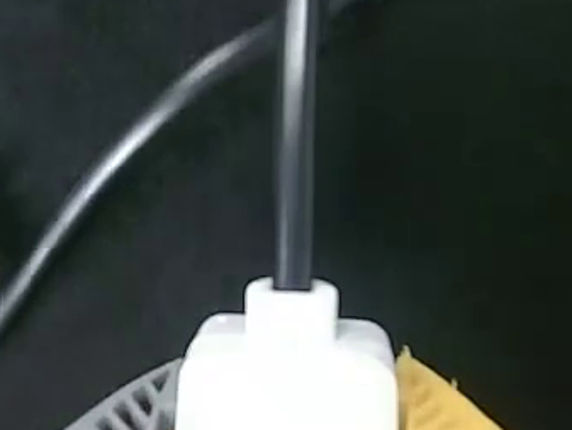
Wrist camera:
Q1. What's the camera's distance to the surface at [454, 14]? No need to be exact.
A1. 133 millimetres

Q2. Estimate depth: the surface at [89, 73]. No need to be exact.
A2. 129 millimetres

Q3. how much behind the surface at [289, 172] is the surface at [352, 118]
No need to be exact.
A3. 32 millimetres

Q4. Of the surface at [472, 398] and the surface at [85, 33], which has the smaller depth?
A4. the surface at [85, 33]

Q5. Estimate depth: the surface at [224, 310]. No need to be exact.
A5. 144 millimetres

